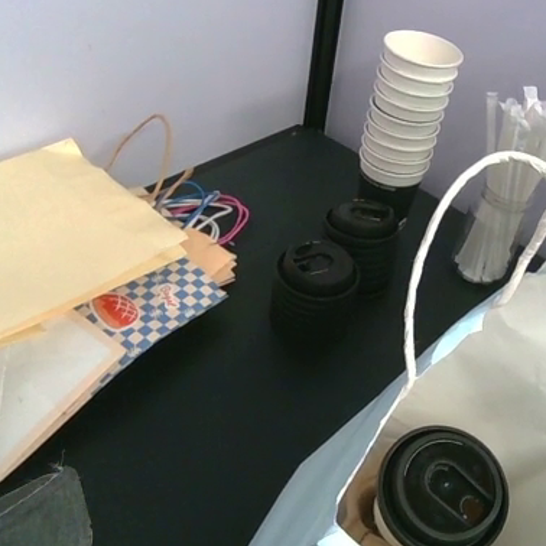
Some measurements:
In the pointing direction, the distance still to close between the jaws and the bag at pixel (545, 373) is 23.9 centimetres.
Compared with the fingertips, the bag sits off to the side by 12.5 centimetres to the right.
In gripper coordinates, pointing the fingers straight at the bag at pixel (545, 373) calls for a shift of 12.5 centimetres to the right and 11.9 centimetres down.
